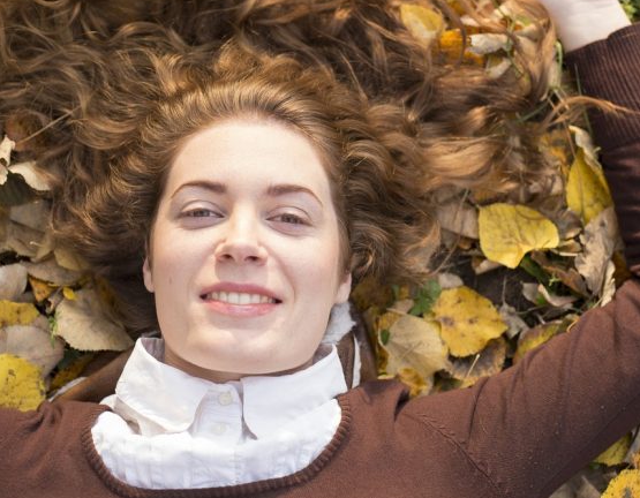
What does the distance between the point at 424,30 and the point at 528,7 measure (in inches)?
11.1

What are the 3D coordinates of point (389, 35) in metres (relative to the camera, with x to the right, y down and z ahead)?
(0.18, -0.55, 2.90)

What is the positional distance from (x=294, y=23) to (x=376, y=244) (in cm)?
61

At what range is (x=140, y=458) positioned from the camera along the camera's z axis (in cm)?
248

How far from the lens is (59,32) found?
2.87 meters

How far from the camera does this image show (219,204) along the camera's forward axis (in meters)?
2.52

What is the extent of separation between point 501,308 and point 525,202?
0.30 m

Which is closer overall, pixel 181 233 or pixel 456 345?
pixel 181 233

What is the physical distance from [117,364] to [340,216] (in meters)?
0.69

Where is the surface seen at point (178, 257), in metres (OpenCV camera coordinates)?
(-0.31, 0.02, 2.48)

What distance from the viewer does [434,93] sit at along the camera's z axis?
2956mm

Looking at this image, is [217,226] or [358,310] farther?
[358,310]

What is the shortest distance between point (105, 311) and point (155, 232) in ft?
1.37

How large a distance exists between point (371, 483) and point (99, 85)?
121 centimetres

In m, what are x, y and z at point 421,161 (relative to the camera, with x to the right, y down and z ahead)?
(0.26, -0.22, 2.91)

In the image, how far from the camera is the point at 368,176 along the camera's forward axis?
2838 mm

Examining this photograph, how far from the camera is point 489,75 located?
9.76 ft

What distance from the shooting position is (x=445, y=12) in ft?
9.75

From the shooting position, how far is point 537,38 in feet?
9.81

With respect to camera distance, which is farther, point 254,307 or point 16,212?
point 16,212

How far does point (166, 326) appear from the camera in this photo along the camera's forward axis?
100 inches
